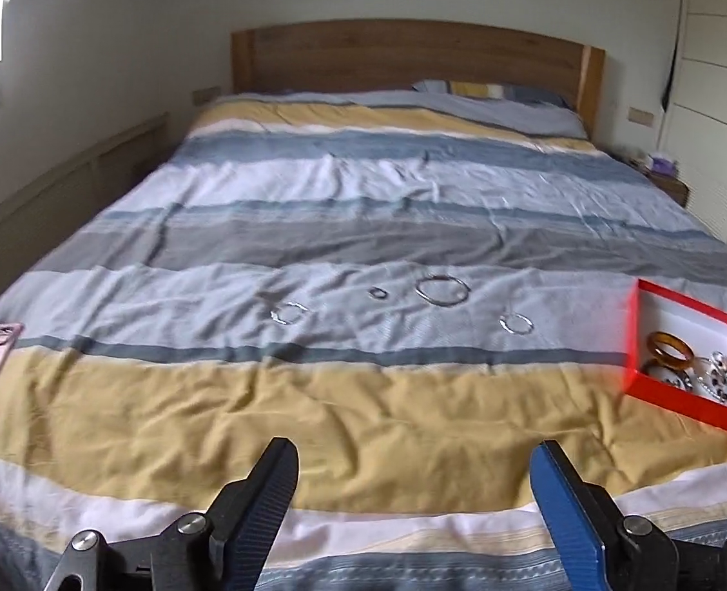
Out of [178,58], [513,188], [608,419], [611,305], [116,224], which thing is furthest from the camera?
[178,58]

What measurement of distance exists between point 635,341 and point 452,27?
70.91 inches

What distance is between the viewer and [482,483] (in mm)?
288

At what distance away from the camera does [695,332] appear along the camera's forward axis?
1.437 ft

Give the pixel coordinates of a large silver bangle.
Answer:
(441, 290)

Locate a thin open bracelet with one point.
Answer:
(290,312)

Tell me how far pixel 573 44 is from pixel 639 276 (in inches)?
65.92

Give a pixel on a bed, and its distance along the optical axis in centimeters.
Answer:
(341, 404), 37.0 centimeters

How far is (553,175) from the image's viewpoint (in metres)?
1.010

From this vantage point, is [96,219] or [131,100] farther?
[131,100]

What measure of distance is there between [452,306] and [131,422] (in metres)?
0.407

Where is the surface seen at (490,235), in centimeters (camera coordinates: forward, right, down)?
(67.3, 22.0, -11.0)

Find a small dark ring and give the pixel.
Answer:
(378, 293)

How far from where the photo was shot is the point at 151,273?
0.583m

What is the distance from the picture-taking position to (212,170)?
3.416 ft

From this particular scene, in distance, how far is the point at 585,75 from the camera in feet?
5.143

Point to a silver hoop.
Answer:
(517, 324)

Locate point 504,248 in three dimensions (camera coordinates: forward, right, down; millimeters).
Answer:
(633, 232, -83)

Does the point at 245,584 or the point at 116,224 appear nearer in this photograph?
the point at 245,584

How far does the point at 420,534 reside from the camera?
0.234 metres

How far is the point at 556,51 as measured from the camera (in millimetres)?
1553

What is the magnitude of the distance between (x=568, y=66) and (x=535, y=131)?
21.90 inches

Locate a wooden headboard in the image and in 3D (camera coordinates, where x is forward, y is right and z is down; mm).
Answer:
[419,56], at (1666, 228, -1164)
